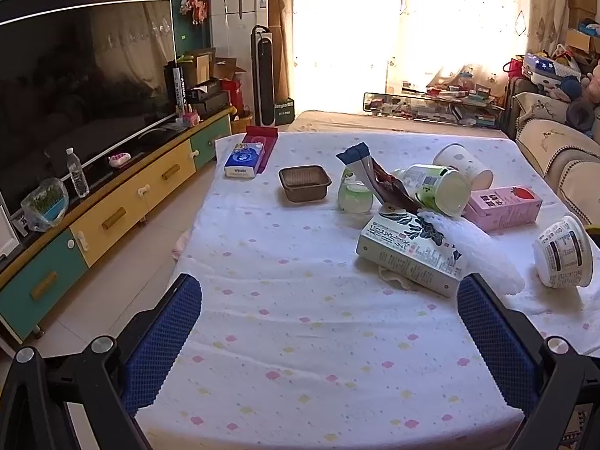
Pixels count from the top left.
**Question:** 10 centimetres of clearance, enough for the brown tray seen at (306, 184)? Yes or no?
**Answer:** yes

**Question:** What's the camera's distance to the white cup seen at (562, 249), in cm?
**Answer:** 26.7 centimetres

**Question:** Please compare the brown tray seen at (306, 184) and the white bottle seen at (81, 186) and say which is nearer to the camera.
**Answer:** the brown tray

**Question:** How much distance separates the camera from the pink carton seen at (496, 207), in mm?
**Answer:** 382 millimetres

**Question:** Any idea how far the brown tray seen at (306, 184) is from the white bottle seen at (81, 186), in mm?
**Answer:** 1252 millimetres

